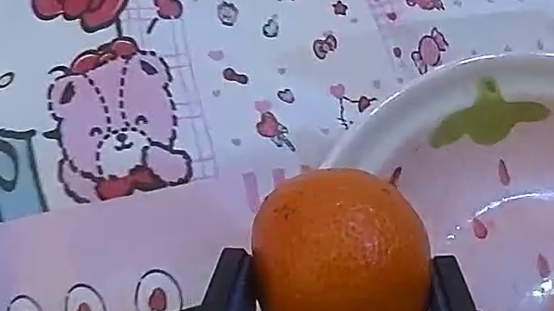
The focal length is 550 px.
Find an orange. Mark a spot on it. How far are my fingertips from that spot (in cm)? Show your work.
Where the fingertips would meet: at (335, 272), depth ≈ 13.1 cm
Orange: at (343, 267), depth ≈ 9.8 cm
Ahead = object depth − fingertip depth = 9.8 − 13.1 = -3.3 cm
Right of the fingertips ≈ 0.1 cm
Down from the fingertips ≈ -1.0 cm
Total distance = √(ahead² + right² + down²) = √((-3.3)² + 0.1² + (-1.0)²) = 3.4 cm
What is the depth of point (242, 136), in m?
0.17
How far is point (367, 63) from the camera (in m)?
0.20
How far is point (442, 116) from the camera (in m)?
0.19
